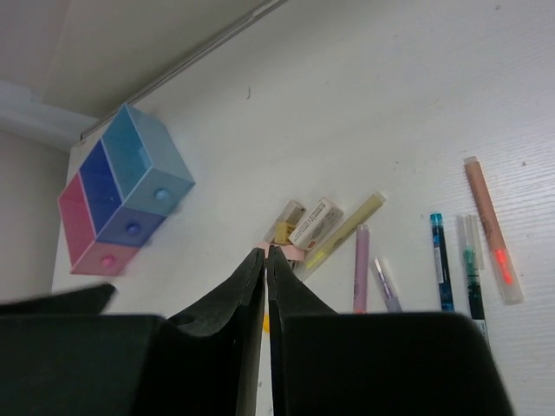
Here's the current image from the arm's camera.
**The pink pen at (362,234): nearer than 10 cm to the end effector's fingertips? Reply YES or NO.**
NO

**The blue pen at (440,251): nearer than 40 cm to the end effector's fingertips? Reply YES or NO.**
YES

